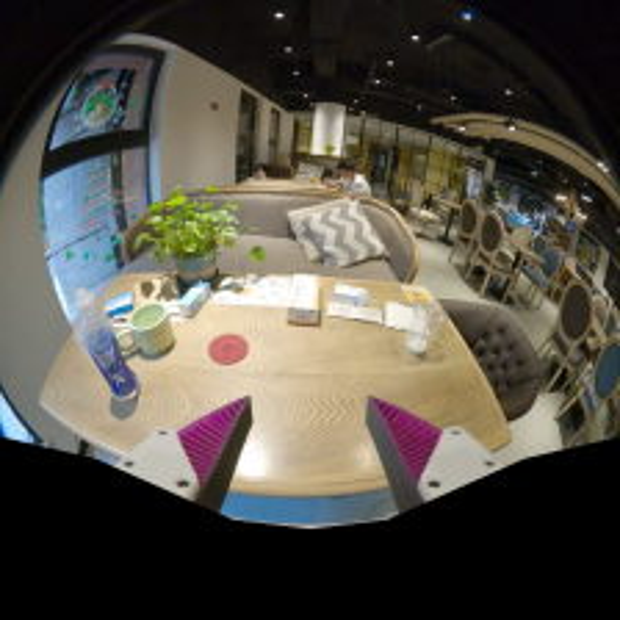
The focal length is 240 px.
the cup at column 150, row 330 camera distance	16.4 in.
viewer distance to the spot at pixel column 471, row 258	105.1 in.
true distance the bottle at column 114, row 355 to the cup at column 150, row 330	4.4 in.
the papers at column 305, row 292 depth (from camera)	24.3 in.
